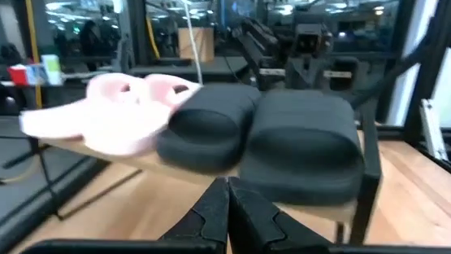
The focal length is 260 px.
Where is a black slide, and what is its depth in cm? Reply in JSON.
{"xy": [302, 165], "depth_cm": 19.8}
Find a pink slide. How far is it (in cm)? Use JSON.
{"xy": [118, 119], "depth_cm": 32.1}
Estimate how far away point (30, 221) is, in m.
0.403
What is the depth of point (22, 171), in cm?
248.6
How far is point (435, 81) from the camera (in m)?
0.615
